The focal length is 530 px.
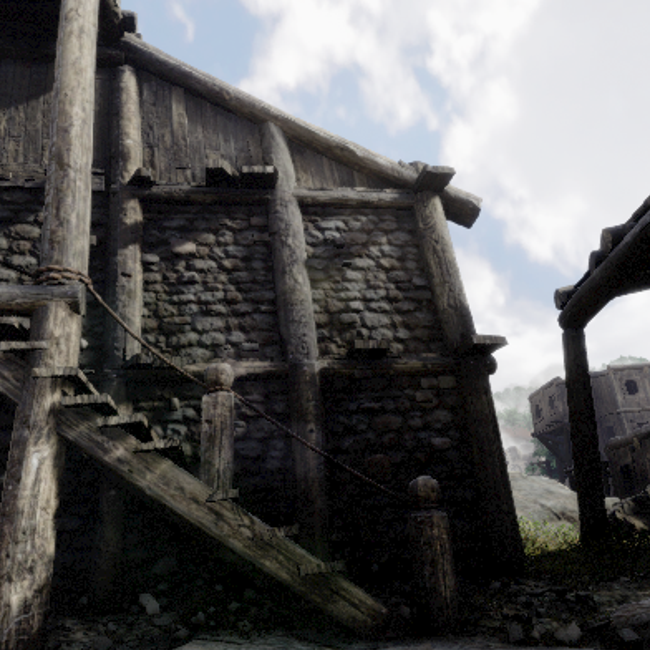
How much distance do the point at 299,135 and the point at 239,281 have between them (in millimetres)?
2873

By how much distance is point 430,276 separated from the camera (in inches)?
328

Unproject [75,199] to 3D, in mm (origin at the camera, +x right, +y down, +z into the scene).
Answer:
(-2509, -1243, 5302)

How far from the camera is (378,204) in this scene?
8.74 metres

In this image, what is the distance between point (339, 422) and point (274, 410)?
34.9 inches

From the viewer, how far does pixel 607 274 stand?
29.5ft

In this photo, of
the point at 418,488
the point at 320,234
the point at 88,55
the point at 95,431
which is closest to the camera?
the point at 95,431

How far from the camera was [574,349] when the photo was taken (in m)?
10.6

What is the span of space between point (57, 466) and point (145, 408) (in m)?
2.42

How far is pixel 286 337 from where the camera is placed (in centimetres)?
740

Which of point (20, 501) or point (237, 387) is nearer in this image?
point (20, 501)

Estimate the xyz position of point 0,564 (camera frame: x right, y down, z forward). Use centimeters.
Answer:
(-249, 184, 386)

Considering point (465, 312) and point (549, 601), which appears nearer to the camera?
point (549, 601)

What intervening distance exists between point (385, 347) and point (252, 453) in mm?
2252

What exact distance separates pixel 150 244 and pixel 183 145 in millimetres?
1879

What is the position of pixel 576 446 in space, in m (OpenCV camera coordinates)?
(4.76, 2.34, 10.17)

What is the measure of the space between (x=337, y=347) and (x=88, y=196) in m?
3.73

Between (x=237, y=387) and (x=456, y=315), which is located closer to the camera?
(x=237, y=387)

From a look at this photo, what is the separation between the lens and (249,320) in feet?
24.6

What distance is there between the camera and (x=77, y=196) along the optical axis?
5332 millimetres

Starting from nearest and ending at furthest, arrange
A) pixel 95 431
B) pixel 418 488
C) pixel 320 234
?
pixel 95 431
pixel 418 488
pixel 320 234

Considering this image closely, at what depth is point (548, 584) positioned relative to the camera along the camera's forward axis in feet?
18.2

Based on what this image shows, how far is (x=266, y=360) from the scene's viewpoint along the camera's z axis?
23.7 ft
